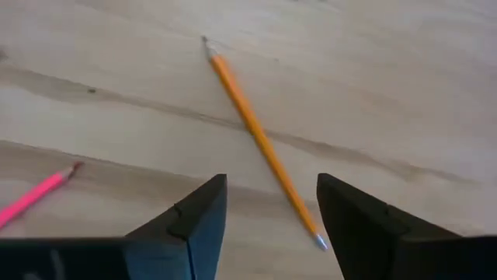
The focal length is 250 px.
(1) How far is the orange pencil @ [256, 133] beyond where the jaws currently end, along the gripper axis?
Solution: Around 3.1 in forward.
